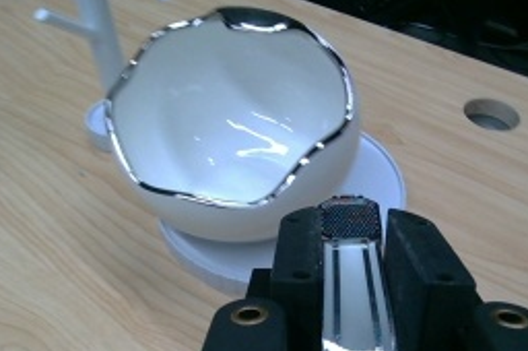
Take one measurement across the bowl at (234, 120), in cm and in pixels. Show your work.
Real span ≈ 12.5 cm
Opposite edges: (136, 188), (332, 51)
Apparent span = sqrt((332 - 136)^2 + (188 - 51)^2) = 239 px
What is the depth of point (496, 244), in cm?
29.8
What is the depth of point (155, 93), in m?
0.27
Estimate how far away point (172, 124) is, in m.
0.29
